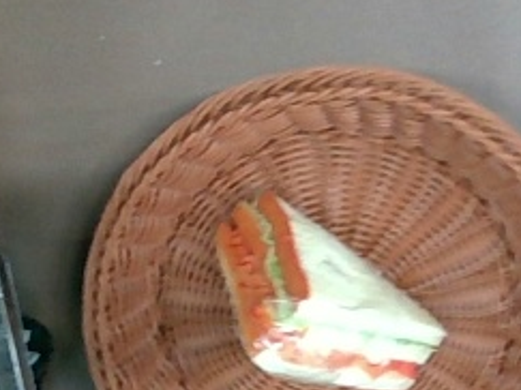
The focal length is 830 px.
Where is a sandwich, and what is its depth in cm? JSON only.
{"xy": [324, 318], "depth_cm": 39.7}
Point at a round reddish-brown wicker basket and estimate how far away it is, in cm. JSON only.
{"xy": [399, 163], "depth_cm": 48.7}
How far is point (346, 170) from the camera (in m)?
0.488
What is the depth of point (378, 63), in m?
0.485
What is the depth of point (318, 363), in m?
0.412
